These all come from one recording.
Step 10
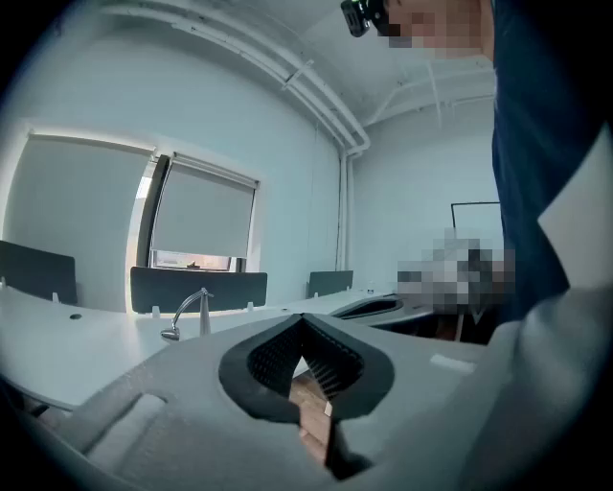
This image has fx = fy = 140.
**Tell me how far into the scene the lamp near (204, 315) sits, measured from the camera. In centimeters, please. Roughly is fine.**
Looks like 41 cm.

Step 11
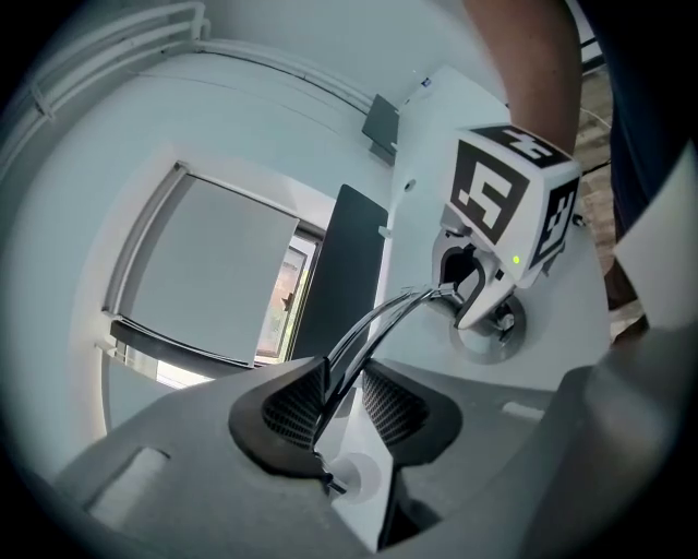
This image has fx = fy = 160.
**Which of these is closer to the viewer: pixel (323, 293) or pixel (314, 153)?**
Pixel (323, 293) is closer.

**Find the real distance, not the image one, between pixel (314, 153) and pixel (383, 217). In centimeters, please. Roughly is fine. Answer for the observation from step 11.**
My estimate is 46 cm.

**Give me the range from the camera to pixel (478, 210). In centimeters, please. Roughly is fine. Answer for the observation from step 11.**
Roughly 8 cm.

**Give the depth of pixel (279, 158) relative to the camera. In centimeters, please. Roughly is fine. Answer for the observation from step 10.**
Somewhere near 120 cm.

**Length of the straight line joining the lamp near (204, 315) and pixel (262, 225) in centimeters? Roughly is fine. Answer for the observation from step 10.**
The distance is about 77 cm.

